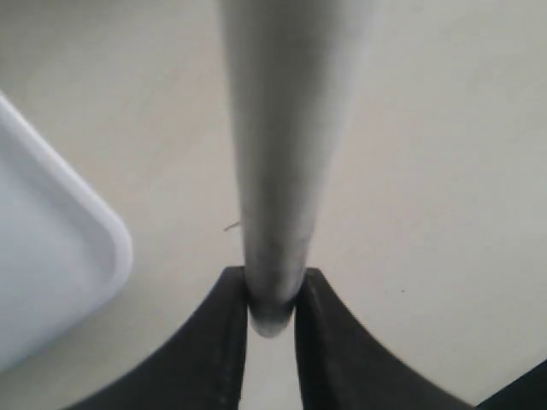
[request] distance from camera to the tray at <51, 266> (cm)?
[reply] 17.7 cm.
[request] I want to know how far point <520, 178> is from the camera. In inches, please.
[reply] 8.1 in.
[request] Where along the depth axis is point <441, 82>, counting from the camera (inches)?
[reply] 7.1 in.
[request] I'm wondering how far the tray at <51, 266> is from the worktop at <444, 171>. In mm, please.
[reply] 178 mm.
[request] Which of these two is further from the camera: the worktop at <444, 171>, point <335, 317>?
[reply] The worktop at <444, 171>.
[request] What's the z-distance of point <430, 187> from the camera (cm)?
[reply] 19.9 cm.
